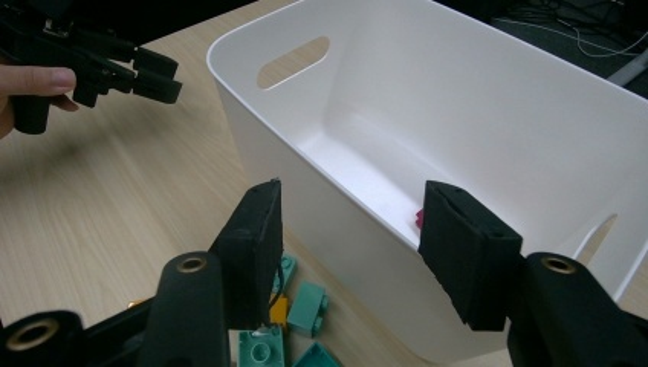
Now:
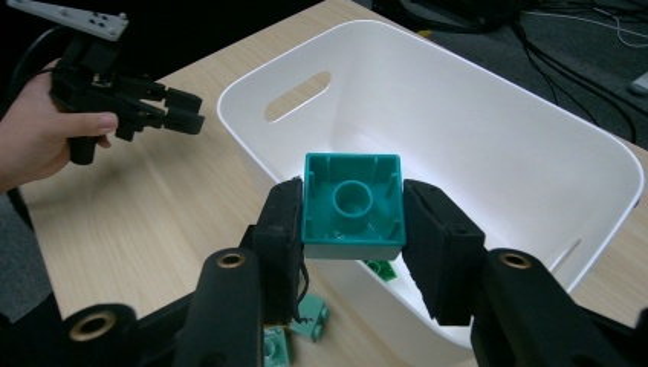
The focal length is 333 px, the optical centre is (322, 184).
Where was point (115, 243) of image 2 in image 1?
[72, 229]
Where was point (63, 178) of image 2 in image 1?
[6, 151]
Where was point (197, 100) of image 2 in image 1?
[173, 63]
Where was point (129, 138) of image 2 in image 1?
[90, 103]
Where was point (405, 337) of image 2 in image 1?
[433, 325]
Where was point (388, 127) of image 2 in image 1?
[387, 105]
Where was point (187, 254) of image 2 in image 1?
[161, 241]
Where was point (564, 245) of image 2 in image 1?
[589, 224]
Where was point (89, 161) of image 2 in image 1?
[40, 130]
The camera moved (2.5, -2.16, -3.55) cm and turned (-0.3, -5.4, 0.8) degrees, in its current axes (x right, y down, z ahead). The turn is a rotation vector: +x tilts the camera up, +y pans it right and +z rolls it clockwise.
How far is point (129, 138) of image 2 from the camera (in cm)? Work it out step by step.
Match in image 1: (90, 103)
Lens distortion: small
Corrected for the turn = (90, 103) rotated by (0.3, 5.4, -0.8) degrees = (133, 109)
Parallax in y = 109 - 138 = -29 px
Pixels from centre = 109 - 184 = -75 px
Depth = (focal length * move down - pixels from centre * move ahead) / parallax = (333 * (-2.16) - (-75) * (-3.55)) / (-29) = (-719.28 - 266.25) / (-29) = -985.53 / (-29) = 34.0 cm
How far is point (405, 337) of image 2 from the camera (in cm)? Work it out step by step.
Match in image 1: (433, 325)
Lens distortion: small
Corrected for the turn = (433, 325) rotated by (0.3, 5.4, -0.8) degrees = (471, 326)
Parallax in x = 471 - 405 = 66 px
Pixels from centre = 471 - 322 = 149 px
Depth = (focal length * move right - pixels from centre * move ahead) / parallax = (333 * 2.5 - 149 * (-3.55)) / 66 = (832.5 - (-528.95)) / 66 = 1361.45 / 66 = 20.6 cm
